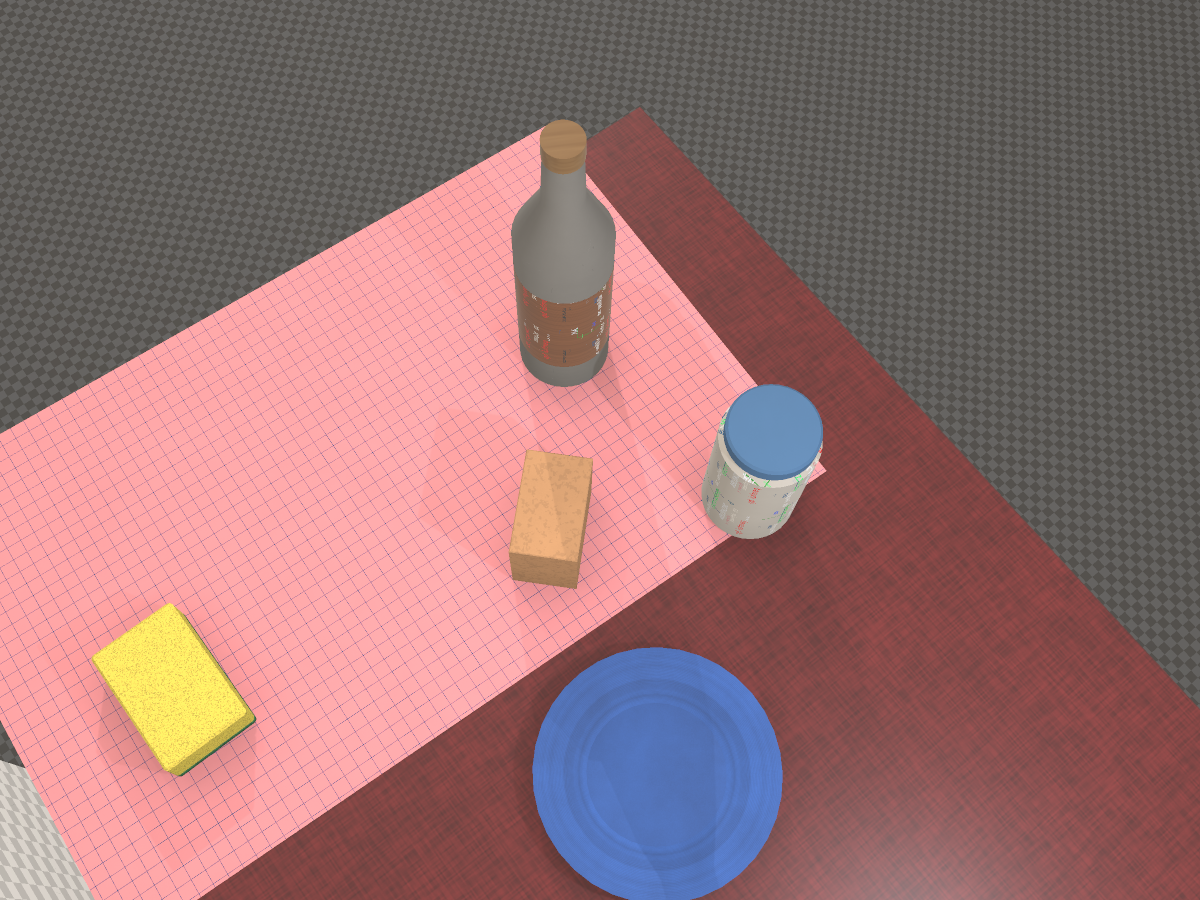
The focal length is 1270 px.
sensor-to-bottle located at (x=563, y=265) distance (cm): 89.2
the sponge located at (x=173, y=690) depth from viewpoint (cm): 93.7
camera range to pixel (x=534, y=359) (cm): 104.4
